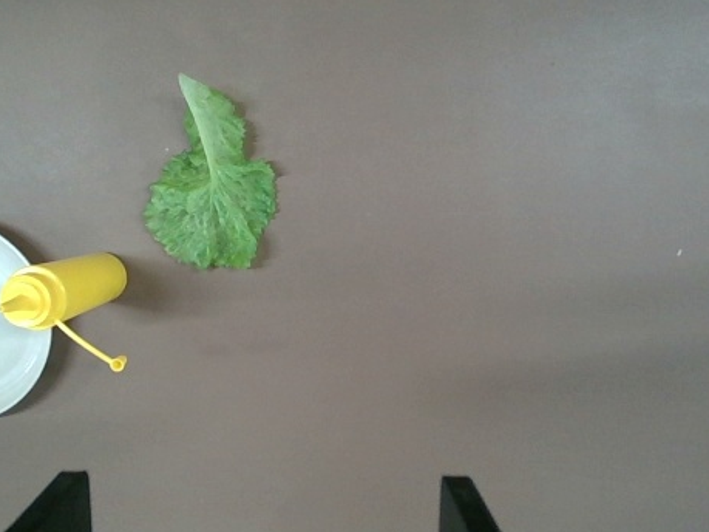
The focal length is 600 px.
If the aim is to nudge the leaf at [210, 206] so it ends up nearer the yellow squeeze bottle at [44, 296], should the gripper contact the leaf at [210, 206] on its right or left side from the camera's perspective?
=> Right
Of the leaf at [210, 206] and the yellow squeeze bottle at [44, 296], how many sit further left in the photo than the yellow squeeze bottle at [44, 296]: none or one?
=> None
